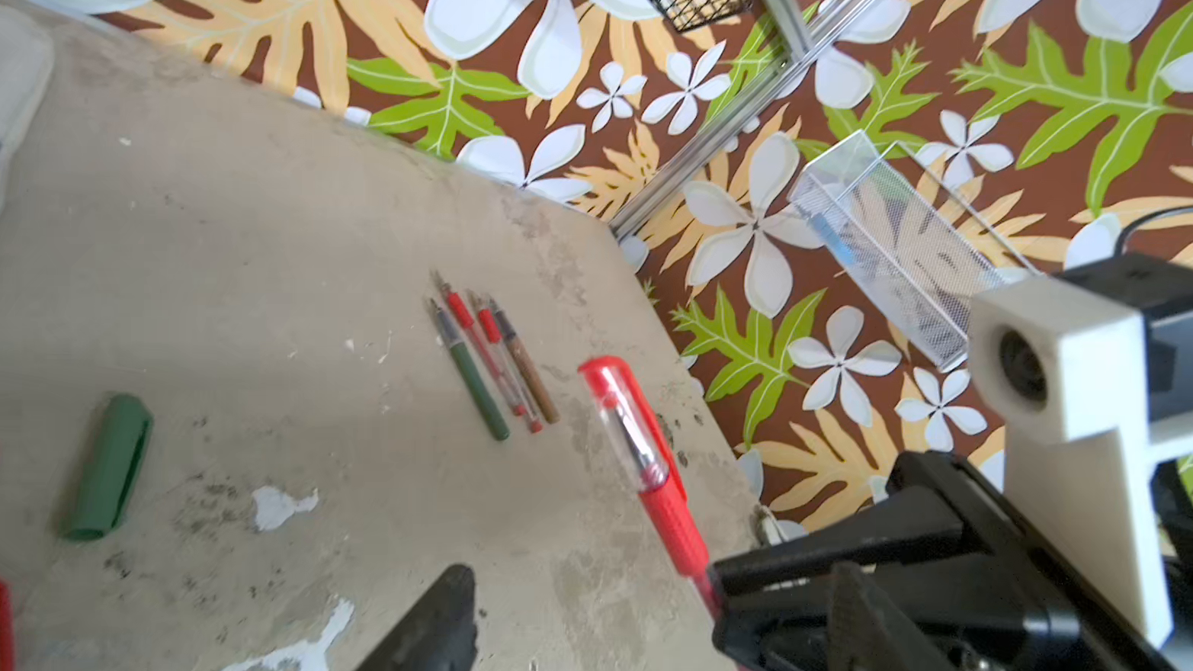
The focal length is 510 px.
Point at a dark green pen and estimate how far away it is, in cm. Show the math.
Pixel: (450, 335)
Endpoints: (432, 299), (504, 439)
Size in pixels = sqrt((504 - 432)^2 + (439 - 299)^2) = 157 px
Actual size ≈ 12.6 cm
Distance from the camera = focal length * actual size / size in pixels = 510 * 12.6 / 157 = 40.9 cm
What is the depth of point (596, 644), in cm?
35.4
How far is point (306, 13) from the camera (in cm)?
42.4
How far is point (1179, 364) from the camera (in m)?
0.113
